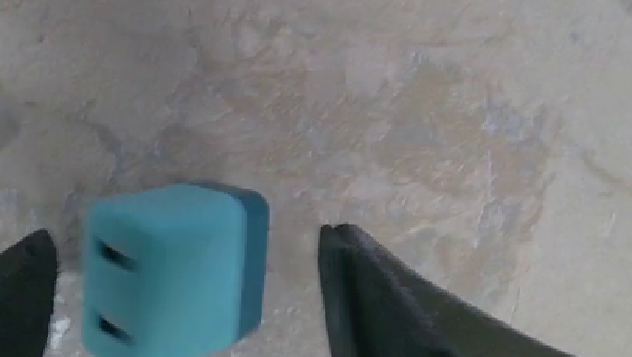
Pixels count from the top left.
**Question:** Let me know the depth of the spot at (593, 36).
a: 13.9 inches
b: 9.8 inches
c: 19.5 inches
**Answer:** b

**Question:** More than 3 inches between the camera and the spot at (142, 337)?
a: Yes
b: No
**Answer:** a

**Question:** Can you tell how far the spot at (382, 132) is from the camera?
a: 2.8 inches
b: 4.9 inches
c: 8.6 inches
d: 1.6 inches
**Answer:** c

